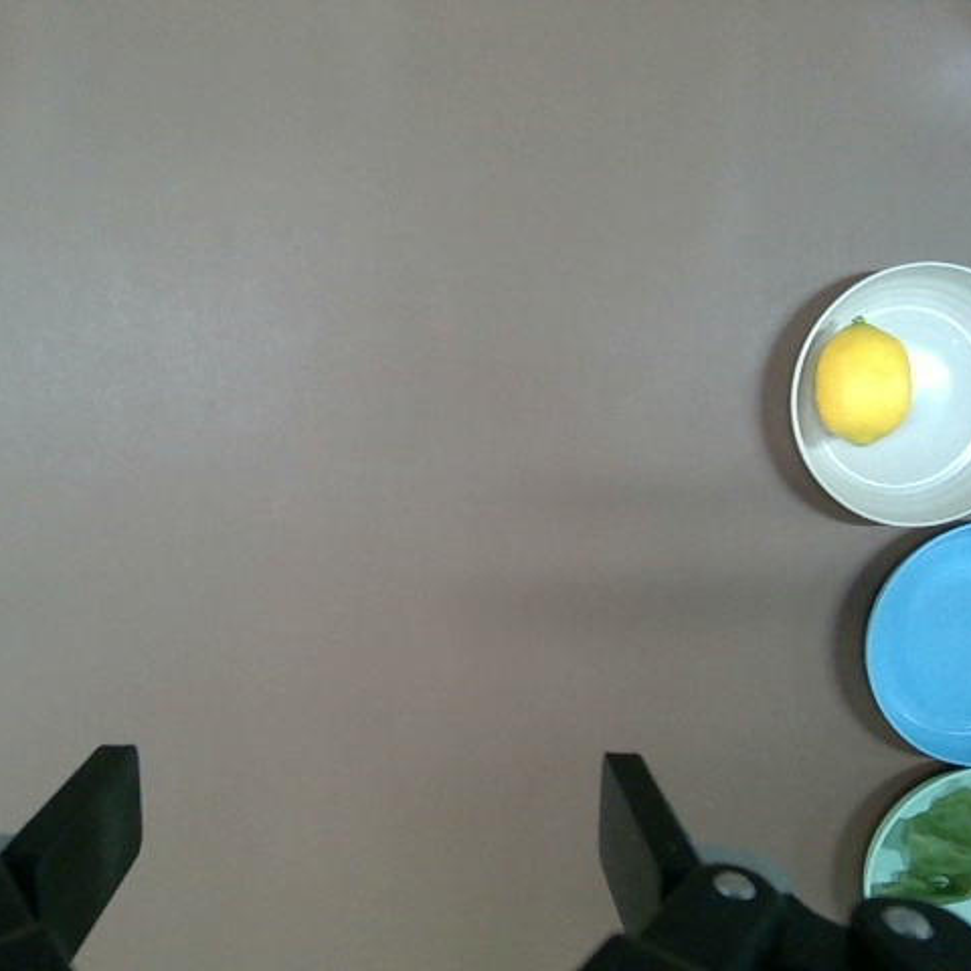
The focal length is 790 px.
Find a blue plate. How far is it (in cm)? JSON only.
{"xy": [965, 622], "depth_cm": 61.9}
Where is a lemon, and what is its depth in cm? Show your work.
Location: (862, 375)
Opposite edges: (863, 320), (863, 444)
Size in pixels = 444 − 320 = 124 px
Actual size ≈ 8.9 cm
Depth = focal length × actual size / size in pixels = 790 × 8.9 / 124 = 56.7 cm
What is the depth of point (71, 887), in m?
0.12
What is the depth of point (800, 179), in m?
0.59
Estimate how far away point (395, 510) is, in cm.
60.7
